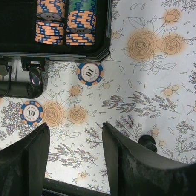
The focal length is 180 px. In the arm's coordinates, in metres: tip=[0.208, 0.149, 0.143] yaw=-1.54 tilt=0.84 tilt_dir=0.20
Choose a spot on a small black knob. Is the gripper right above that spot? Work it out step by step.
Small black knob: at (148, 142)
Spot straight below the gripper: (94, 111)
Error right in the picture ≈ 0.079 m
Error up in the picture ≈ -0.042 m
Picture right, in the arm's axes = (cos(yaw), sin(yaw)) = (cos(-1.54), sin(-1.54)) = (0.031, -1.000)
Picture up, in the arm's axes = (-sin(yaw), cos(yaw)) = (1.000, 0.031)
Move = error right × picture right + error up × picture up = 0.079 × (0.031, -1.000) + (-0.042) × (1.000, 0.031) = (-0.040, -0.080) m
Goal = tip + move = (0.208, 0.149) + (-0.040, -0.080) = (0.168, 0.069) m
Length of the move = √((-0.040)² + (-0.080)²) = 0.089 m
Lined up (within 0.02 m)? 0.089 ≥ 0.02, so no
